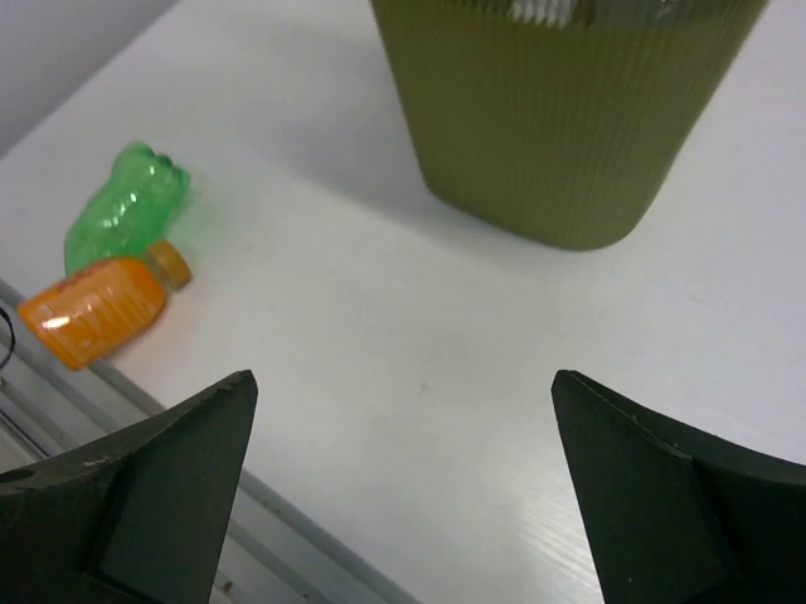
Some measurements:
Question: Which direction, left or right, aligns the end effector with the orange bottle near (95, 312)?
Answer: For the orange bottle near (95, 312), it's left.

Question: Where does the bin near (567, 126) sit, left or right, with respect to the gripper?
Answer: Easy: right.

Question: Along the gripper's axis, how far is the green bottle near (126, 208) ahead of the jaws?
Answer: Still 26.5 cm.

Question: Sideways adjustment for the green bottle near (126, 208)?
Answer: Something like 23.2 cm to the left.

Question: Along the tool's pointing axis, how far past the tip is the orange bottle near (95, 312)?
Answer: Around 15.8 cm forward.

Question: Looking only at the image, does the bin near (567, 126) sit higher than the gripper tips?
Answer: Yes.

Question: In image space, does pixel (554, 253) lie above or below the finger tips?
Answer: Pixel (554, 253) appears above the finger tips in the picture.

